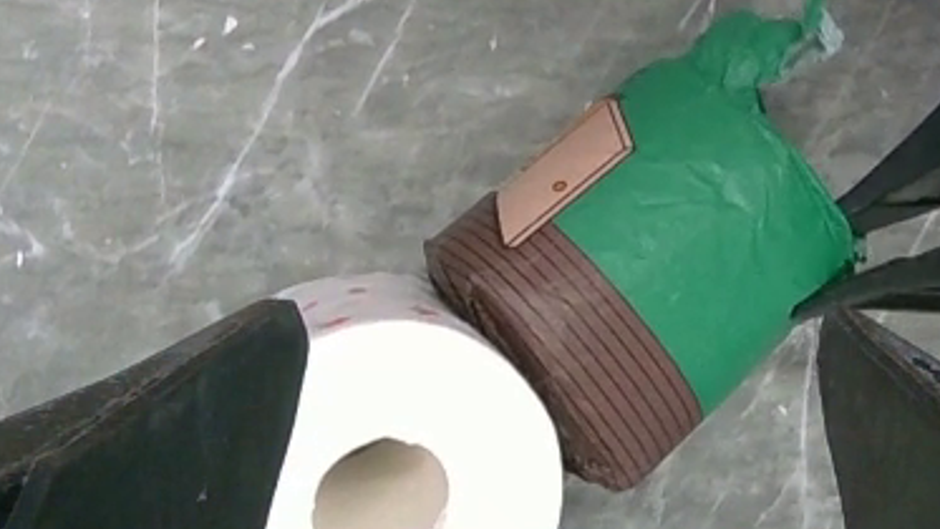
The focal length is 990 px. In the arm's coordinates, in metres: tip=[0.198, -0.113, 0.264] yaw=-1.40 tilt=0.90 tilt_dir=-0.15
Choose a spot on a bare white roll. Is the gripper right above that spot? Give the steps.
Bare white roll: at (386, 507)
Where the gripper would land: (369, 240)
Error right in the picture ≈ -0.008 m
Error up in the picture ≈ -0.078 m
Picture right, in the arm's axes = (cos(yaw), sin(yaw)) = (cos(-1.40), sin(-1.40)) = (0.170, -0.985)
Picture up, in the arm's axes = (-sin(yaw), cos(yaw)) = (0.985, 0.170)
Move = error right × picture right + error up × picture up = -0.008 × (0.170, -0.985) + (-0.078) × (0.985, 0.170) = (-0.078, -0.005) m
New position = tip + move = (0.198, -0.113) + (-0.078, -0.005) = (0.120, -0.118) m
Length of the move = √((-0.078)² + (-0.005)²) = 0.078 m
Lined up (within 0.02 m)? 0.078 ≥ 0.02, so no
